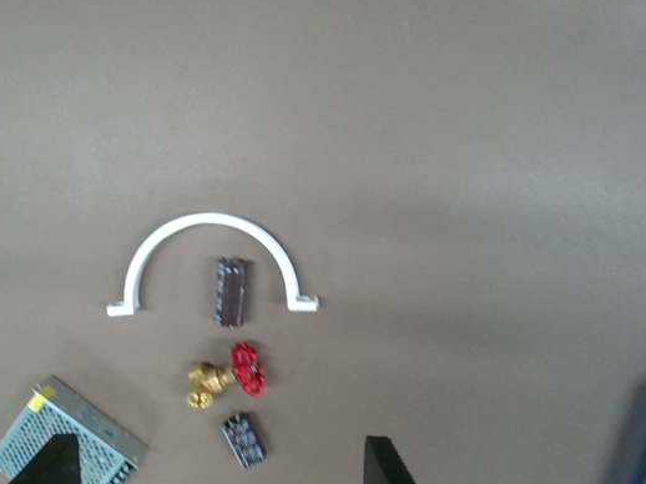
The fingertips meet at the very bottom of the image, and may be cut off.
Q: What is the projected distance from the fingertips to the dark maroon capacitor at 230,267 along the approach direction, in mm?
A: 286mm.
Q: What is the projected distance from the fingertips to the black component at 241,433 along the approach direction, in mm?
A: 301mm.
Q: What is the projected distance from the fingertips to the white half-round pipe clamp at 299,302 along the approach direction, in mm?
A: 285mm.
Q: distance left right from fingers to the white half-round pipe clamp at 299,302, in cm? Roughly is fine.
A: Right: 5cm.
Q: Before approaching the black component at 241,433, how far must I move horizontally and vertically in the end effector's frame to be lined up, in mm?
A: Left: 1mm, down: 116mm.
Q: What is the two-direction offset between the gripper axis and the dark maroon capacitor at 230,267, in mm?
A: Left: 11mm, up: 49mm.
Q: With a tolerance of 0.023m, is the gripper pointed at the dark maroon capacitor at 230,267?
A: Nope.
